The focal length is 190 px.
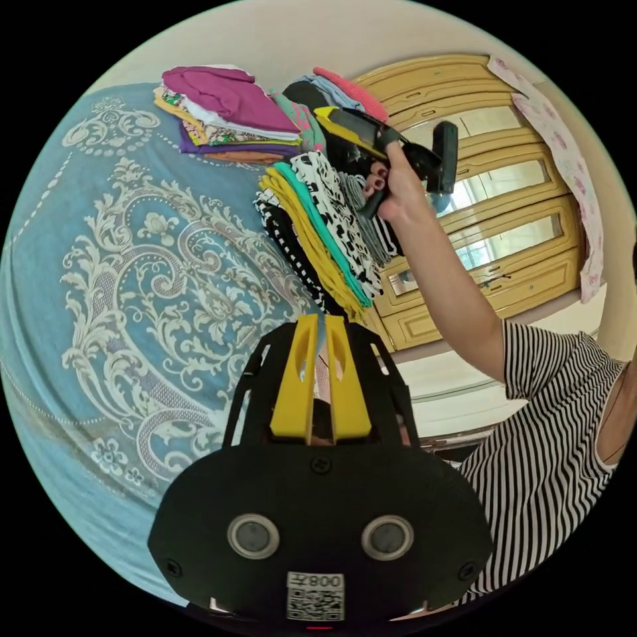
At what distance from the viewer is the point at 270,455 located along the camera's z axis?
0.160 feet
